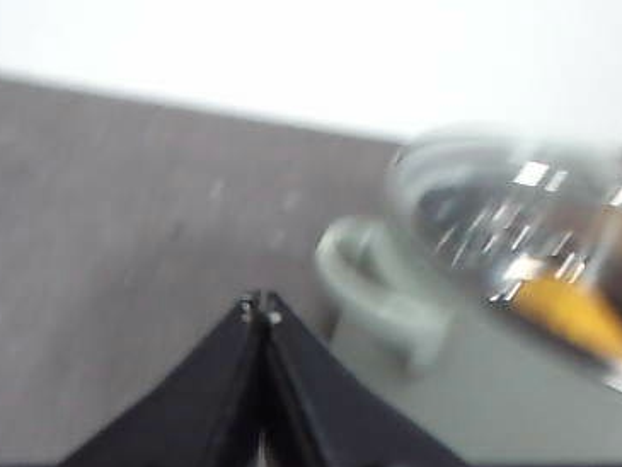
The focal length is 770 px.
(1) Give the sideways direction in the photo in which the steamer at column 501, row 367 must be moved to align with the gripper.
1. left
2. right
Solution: 1. left
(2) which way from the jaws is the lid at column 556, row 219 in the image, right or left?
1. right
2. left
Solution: 1. right
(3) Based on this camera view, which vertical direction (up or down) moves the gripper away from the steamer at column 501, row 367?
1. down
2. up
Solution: 2. up
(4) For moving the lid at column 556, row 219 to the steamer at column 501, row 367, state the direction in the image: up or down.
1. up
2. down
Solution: 2. down
